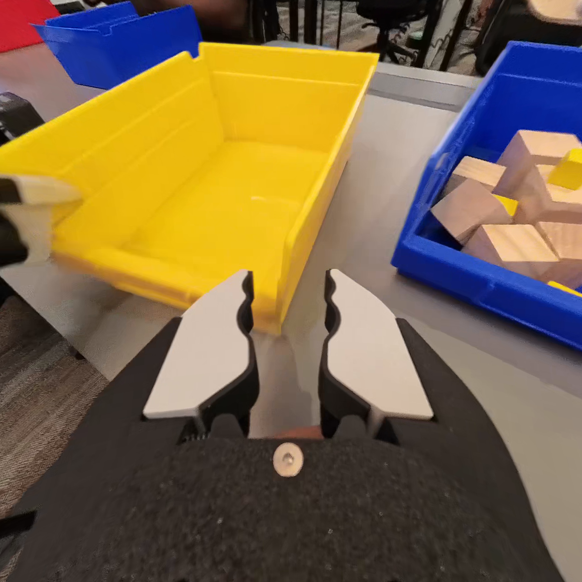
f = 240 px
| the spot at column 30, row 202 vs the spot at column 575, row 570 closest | The spot at column 575, row 570. |
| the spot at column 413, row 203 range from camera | 16 centimetres. |
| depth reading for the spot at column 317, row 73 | 27 centimetres. |
